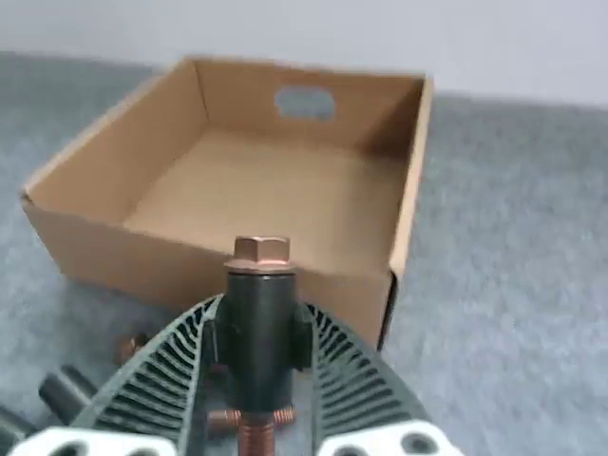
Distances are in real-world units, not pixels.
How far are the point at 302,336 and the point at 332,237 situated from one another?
0.524 ft

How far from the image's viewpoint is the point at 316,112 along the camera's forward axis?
401mm

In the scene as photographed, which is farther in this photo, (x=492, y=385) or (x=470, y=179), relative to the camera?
(x=470, y=179)

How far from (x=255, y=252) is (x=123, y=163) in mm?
194

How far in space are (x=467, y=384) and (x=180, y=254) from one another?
0.142m

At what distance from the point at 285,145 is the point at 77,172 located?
16.0 cm

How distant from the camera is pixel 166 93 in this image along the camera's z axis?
30.5 centimetres

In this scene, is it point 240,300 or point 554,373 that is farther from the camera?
point 554,373

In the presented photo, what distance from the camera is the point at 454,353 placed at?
8.06 inches

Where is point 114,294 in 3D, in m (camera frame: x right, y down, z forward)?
(-0.115, 0.039, 0.253)

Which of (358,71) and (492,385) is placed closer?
(492,385)

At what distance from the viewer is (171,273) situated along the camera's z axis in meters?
0.210

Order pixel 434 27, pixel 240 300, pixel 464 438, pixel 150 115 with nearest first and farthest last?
pixel 240 300 < pixel 464 438 < pixel 150 115 < pixel 434 27

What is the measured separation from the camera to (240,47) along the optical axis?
0.436 meters

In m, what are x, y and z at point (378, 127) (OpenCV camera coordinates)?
(0.051, -0.076, 0.325)

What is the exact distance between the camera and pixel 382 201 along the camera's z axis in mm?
298

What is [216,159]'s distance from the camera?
33.9 centimetres

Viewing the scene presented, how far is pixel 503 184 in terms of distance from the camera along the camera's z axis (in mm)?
305

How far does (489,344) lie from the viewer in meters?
0.208

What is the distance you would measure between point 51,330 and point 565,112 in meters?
0.436

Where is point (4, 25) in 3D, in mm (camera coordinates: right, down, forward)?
(-351, -233, 484)

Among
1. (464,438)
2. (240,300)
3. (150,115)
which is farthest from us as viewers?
(150,115)

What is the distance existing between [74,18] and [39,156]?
0.188 meters
